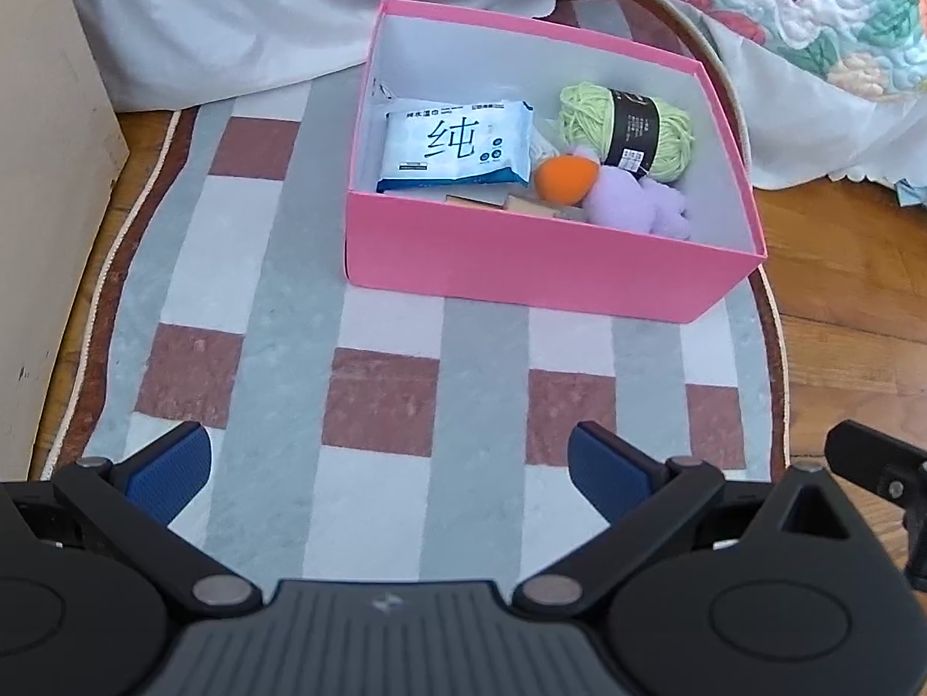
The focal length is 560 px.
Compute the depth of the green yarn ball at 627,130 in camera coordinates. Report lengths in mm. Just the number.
411
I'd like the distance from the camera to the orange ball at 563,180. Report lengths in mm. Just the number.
403
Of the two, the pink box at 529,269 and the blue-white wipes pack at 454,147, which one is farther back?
blue-white wipes pack
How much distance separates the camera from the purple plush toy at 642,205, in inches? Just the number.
16
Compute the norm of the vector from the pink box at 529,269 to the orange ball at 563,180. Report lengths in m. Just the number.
0.09
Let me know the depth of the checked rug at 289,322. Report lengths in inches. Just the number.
15
